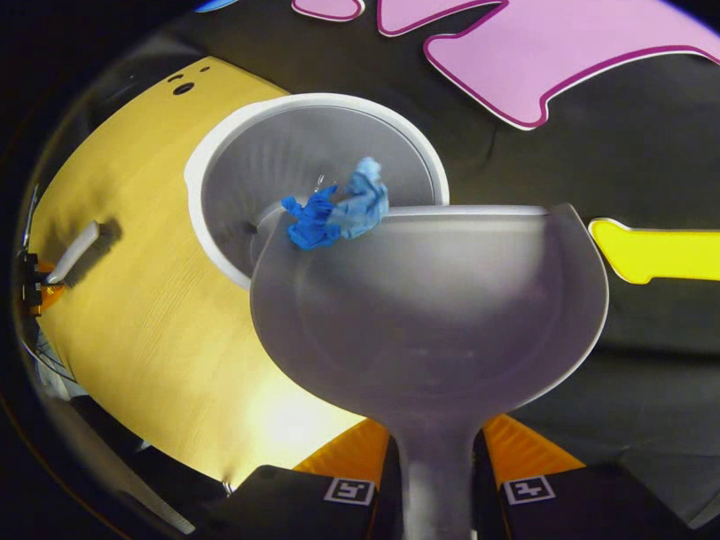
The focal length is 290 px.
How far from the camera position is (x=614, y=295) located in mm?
315

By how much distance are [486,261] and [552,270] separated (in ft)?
0.146

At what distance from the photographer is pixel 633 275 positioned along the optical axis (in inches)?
9.92

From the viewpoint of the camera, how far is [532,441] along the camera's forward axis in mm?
77

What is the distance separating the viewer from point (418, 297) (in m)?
0.168

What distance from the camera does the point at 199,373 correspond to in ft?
1.184

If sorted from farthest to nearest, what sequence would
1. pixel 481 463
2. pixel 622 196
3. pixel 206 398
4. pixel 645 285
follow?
pixel 206 398 > pixel 645 285 > pixel 622 196 > pixel 481 463

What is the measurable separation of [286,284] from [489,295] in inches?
5.01

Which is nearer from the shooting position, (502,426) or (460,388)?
(502,426)

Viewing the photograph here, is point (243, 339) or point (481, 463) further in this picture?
point (243, 339)

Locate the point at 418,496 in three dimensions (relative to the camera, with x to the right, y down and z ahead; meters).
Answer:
(0.013, 0.091, 0.069)

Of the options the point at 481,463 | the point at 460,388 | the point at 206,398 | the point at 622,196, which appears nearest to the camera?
the point at 481,463

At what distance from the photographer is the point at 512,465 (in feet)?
0.215

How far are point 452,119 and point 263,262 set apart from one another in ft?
0.866

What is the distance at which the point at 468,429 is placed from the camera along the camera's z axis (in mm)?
94

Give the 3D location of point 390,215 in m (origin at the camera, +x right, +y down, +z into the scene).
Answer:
(0.019, -0.041, 0.185)

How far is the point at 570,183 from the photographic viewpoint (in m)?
0.227

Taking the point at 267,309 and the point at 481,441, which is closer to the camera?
the point at 481,441

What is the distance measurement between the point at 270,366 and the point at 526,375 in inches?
14.58

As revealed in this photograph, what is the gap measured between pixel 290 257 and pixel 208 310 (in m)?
0.279

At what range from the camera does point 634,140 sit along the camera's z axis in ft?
0.418

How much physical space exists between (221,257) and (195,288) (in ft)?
0.780

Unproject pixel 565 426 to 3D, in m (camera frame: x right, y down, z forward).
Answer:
(0.451, 0.420, 0.434)
